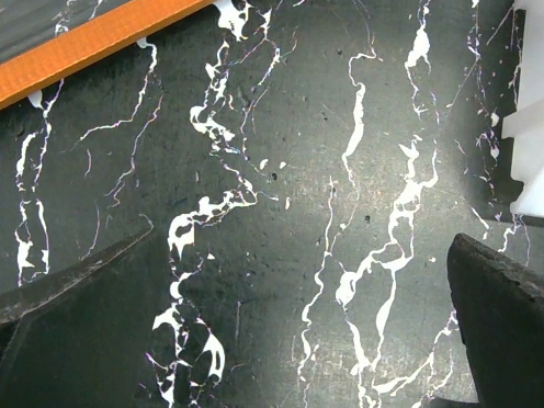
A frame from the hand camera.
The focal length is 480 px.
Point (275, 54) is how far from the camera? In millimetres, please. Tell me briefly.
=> It's 302 mm away.
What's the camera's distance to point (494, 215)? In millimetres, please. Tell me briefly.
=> Maybe 296 mm.
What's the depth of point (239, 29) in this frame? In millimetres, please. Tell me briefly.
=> Its depth is about 303 mm.
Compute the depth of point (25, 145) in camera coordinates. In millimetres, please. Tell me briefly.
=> Looks like 297 mm.
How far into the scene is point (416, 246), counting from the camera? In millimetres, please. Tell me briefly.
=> Depth: 294 mm.
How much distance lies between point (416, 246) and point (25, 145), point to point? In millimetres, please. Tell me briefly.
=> ~248 mm
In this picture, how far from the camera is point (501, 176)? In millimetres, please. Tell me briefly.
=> Roughly 297 mm.
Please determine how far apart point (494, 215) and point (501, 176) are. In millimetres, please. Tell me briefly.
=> Just about 27 mm.
